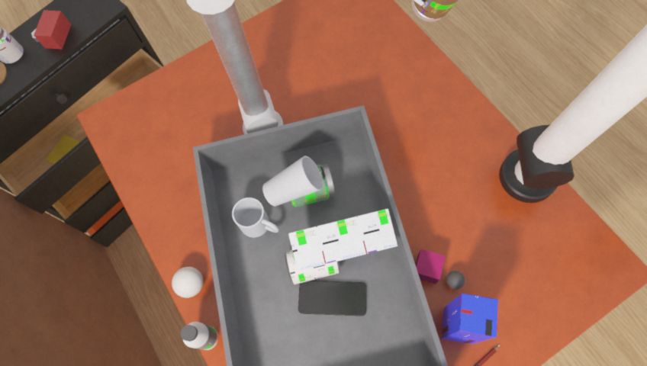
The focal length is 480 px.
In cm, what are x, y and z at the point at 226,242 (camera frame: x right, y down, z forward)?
(-22.7, 14.0, 112.2)

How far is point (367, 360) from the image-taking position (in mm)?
1008

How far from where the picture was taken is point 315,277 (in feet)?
3.401

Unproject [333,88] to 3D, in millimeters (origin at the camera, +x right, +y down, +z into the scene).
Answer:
(27, -247, 1265)

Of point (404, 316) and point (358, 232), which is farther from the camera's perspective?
point (404, 316)

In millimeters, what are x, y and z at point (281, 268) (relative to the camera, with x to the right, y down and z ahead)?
(-94, 194, 1092)

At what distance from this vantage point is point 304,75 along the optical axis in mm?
1286

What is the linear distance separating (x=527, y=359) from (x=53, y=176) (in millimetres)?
1334

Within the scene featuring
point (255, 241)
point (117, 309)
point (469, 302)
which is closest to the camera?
point (469, 302)

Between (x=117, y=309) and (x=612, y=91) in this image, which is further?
(x=117, y=309)

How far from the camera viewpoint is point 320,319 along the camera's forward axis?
3.430ft

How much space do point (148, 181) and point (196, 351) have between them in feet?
2.635

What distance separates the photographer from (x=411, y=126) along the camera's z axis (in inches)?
47.66

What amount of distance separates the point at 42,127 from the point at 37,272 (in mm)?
434

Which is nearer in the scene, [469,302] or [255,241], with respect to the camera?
[469,302]

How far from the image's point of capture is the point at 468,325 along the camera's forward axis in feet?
2.760

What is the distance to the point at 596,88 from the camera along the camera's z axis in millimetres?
785

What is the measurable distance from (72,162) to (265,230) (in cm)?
70.6

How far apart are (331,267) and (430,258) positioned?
21.3cm

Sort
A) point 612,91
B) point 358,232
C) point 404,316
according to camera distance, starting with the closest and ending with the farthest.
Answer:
point 612,91
point 358,232
point 404,316

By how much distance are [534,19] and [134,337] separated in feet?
6.888

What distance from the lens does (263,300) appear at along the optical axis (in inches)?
42.05

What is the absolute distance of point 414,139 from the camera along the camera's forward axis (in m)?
1.197
